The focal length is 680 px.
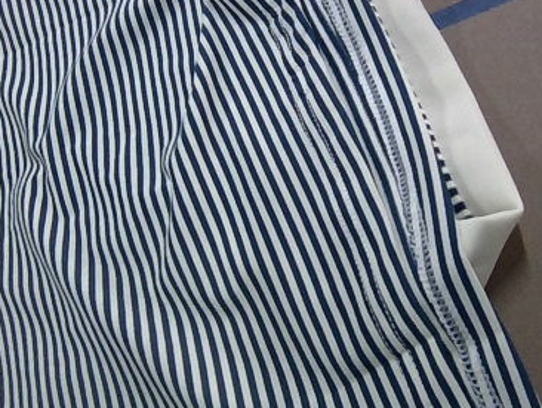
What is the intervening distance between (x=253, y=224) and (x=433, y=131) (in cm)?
8.8

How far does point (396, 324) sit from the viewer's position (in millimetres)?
258

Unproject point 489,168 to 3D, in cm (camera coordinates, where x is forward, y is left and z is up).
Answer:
(26.3, -8.5, 1.4)

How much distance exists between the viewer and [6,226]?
0.381m

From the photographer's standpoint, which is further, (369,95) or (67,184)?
(67,184)

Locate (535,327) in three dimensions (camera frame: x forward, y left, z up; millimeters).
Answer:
(244, -97, -45)

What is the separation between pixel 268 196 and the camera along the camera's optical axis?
307 mm

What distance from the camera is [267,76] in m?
0.339

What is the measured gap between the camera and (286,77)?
0.332 metres

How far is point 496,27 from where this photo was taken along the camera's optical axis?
29.4cm

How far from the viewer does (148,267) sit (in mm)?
328

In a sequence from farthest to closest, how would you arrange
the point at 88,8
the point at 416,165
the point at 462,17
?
the point at 88,8 > the point at 462,17 > the point at 416,165

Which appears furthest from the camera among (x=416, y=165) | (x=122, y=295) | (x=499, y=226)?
(x=122, y=295)

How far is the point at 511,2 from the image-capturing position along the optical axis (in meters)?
0.295

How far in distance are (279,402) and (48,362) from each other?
0.125m

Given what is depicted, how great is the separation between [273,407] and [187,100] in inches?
6.49

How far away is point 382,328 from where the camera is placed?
0.854ft

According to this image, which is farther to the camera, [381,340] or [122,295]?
[122,295]

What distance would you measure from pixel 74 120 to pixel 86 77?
27 mm

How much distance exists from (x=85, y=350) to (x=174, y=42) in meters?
0.168

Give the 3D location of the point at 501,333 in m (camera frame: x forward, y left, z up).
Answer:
(0.237, -0.082, -0.046)

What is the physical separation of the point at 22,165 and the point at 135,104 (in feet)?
0.251

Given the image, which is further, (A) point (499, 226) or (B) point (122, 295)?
(B) point (122, 295)
